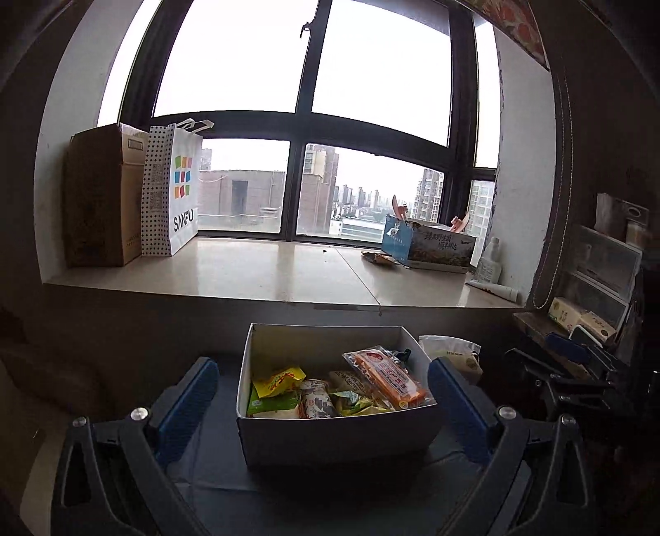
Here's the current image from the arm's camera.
Operator: How far away from the viewer does the windowsill at column 256, row 272 sit? (Unit: mm) Answer in JSON.
Robot: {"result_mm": 624}
Operator: Between the open white box at column 330, row 437 and the spot at pixel column 159, row 334, how much farther out is the latter? (Unit: mm) Answer in JSON.
Robot: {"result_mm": 201}
Operator: What is the direct line distance between the open white box at column 330, row 437 and the windowsill at column 256, row 272? (Unit: mm) Answer in JSON.
Robot: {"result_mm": 454}
Operator: which is nearer, the spot at pixel column 278, row 176 or the spot at pixel column 467, row 352
Answer in JSON.
Robot: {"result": "spot at pixel column 467, row 352"}
Operator: what depth is the spot at pixel column 222, row 458 at
(Unit: mm) Answer in JSON.
Robot: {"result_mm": 281}
Operator: Estimate how far the spot at pixel column 159, row 334 lies from the spot at pixel column 222, row 458 in the physical scene. (Unit: mm) Answer in JSON.
Robot: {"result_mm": 323}
Operator: From the camera, how far is the spot at pixel column 143, row 275? (Unit: mm) Answer in JSON.
Robot: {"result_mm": 512}
